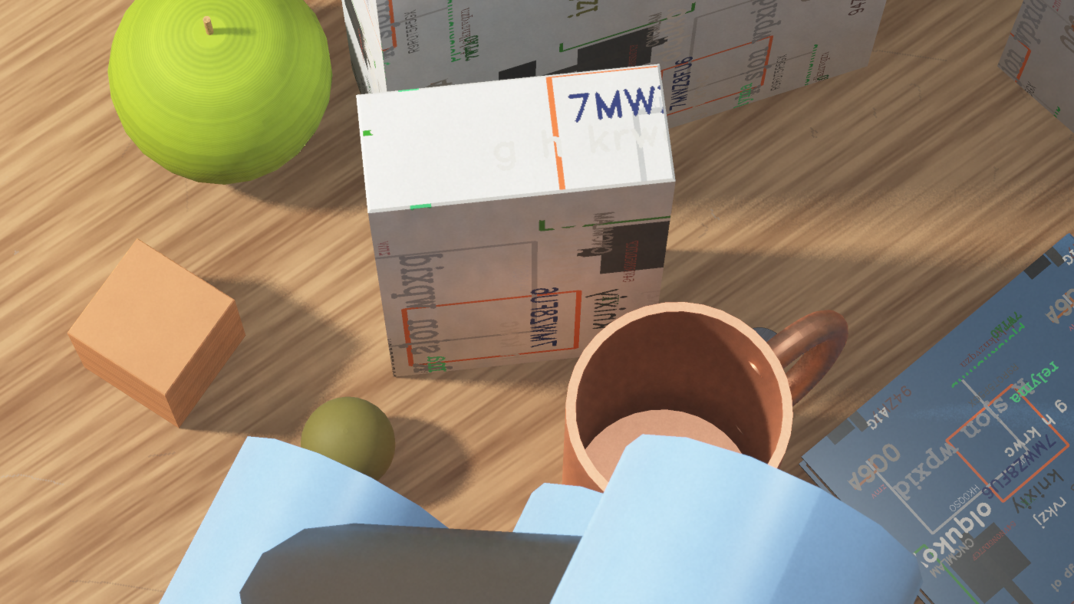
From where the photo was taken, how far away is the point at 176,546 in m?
0.970

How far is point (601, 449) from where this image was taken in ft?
3.206

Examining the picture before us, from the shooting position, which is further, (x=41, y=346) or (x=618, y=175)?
(x=41, y=346)

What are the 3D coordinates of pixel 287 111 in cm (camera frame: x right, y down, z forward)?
(-8.4, -6.4, 96.2)

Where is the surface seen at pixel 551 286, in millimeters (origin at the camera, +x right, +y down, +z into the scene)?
(5, -5, 914)

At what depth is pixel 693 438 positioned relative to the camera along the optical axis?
979 millimetres

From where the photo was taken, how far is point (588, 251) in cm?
88.6

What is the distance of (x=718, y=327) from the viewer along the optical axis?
2.902 ft

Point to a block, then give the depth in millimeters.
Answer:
[157, 333], 952 millimeters

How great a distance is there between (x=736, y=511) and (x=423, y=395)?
379mm

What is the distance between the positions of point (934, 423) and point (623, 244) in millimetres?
154

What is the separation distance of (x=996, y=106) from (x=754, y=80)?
0.091 m

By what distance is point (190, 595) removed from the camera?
80.9cm

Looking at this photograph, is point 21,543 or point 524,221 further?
point 21,543

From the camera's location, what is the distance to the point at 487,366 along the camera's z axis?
989mm

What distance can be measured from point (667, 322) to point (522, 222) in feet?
0.210

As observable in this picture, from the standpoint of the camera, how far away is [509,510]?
975mm

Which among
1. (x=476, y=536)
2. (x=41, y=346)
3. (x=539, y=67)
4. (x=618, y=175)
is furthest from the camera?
(x=41, y=346)

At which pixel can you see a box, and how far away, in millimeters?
[515,213], 846 millimeters
